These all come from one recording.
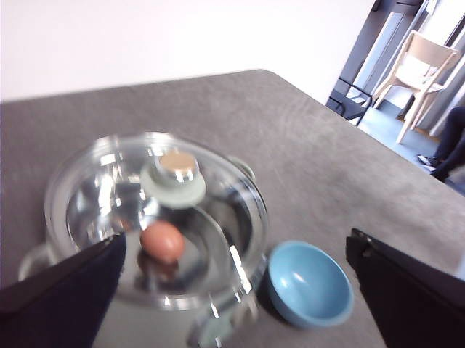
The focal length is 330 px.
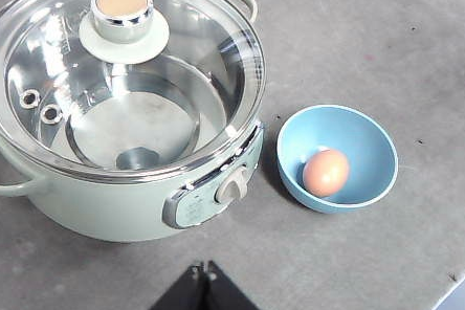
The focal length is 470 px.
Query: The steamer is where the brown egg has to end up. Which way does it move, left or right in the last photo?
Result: Left
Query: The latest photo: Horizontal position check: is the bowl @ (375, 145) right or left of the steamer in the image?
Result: Right
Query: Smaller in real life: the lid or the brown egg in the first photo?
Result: The brown egg
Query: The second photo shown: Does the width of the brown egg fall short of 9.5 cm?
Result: Yes
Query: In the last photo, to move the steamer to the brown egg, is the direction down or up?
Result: Down
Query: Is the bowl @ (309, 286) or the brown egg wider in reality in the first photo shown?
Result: The bowl
